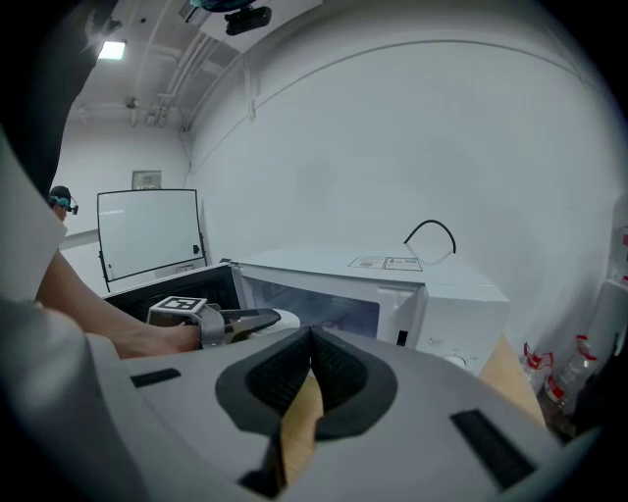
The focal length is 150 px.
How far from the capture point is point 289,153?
0.79 m

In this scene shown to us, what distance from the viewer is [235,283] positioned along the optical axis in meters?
0.29

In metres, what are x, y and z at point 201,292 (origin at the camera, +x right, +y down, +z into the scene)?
(-0.216, 0.078, 0.239)

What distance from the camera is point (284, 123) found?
30.03 inches

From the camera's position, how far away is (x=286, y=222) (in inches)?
35.44

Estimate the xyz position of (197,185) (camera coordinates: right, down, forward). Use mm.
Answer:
(-1547, -881, 1576)

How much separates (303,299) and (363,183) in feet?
1.83

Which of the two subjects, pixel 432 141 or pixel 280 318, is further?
pixel 432 141

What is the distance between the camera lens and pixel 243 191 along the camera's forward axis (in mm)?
1067

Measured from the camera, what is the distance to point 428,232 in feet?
1.72

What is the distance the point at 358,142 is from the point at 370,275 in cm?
70.6

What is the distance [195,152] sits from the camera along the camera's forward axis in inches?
60.13

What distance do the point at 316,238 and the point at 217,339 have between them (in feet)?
2.32

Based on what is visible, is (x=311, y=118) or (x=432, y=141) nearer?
(x=432, y=141)

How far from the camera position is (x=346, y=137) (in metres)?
0.61

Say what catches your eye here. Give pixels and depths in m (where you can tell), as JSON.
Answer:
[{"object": "bowl", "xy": [285, 321], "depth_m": 0.226}, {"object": "microwave", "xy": [392, 295], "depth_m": 0.139}, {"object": "wooden table", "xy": [505, 374]}]

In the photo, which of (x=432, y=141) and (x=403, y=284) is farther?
(x=432, y=141)

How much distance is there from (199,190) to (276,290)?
2000 millimetres
